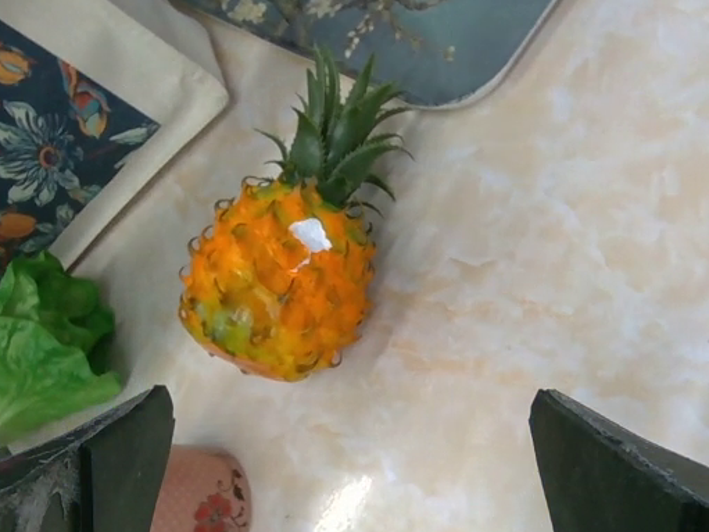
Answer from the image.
(1) To pass between the pineapple and the lettuce without going around either, which side of the pineapple should the fingers skim past, right or left?
Solution: Left
(2) If the photo were cut vertically halfway between the pineapple and the lettuce, would the lettuce be on the left or right piece?
Solution: Left
(3) If the items were listed from top to bottom as they appear in the image, would the pineapple come before the lettuce?
Solution: Yes
